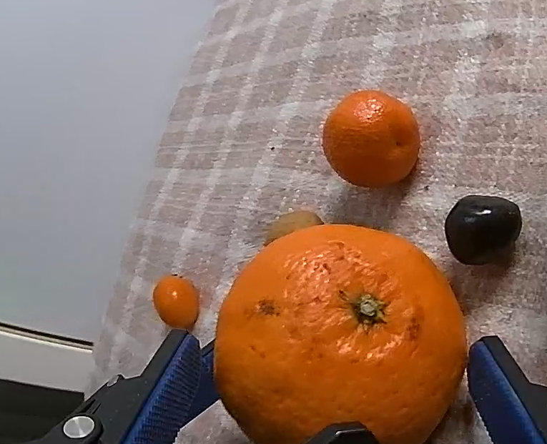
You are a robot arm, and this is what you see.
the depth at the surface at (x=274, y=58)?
roughly 25.8 centimetres
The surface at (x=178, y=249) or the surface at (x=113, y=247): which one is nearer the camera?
the surface at (x=178, y=249)
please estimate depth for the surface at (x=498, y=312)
roughly 12.4 centimetres
